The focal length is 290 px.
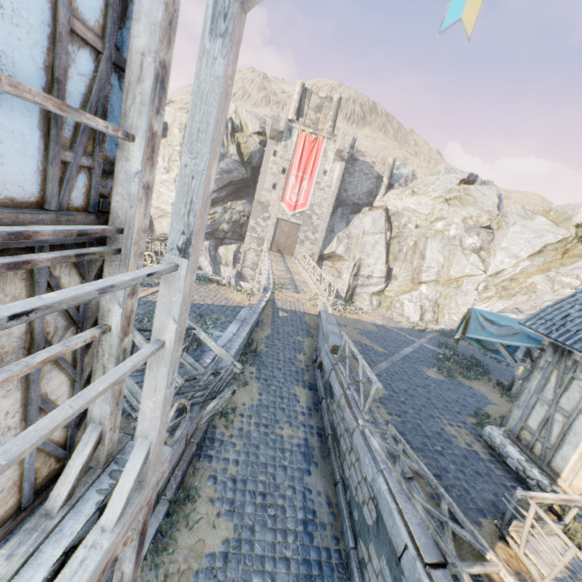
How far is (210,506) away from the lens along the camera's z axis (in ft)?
21.6

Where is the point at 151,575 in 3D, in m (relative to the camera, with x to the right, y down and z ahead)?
(-2.56, 5.21, 5.33)

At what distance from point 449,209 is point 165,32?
36368 millimetres

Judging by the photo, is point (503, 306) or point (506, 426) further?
point (503, 306)

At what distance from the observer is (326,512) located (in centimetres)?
715

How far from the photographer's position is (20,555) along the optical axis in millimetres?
2627

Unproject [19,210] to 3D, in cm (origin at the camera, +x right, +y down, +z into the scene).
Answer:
(-191, -57, 204)

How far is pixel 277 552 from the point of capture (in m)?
6.16

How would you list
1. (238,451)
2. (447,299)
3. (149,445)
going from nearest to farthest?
(149,445), (238,451), (447,299)

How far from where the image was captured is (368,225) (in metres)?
35.6

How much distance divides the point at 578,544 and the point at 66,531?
8.74 metres

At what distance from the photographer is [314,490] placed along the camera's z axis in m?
7.54

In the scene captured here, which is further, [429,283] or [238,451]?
[429,283]

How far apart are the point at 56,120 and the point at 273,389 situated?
955cm

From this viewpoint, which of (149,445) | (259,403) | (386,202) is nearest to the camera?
(149,445)

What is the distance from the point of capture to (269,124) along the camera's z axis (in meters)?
31.4

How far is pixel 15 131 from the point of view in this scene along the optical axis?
1924 millimetres

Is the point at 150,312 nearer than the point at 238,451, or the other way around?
the point at 238,451

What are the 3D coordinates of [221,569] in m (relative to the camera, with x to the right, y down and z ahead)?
(-1.35, 5.43, 5.66)

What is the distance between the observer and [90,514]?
3.13 m

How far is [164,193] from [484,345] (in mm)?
33009

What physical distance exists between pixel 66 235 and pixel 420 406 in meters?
9.92

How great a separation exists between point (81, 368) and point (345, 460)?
22.8ft
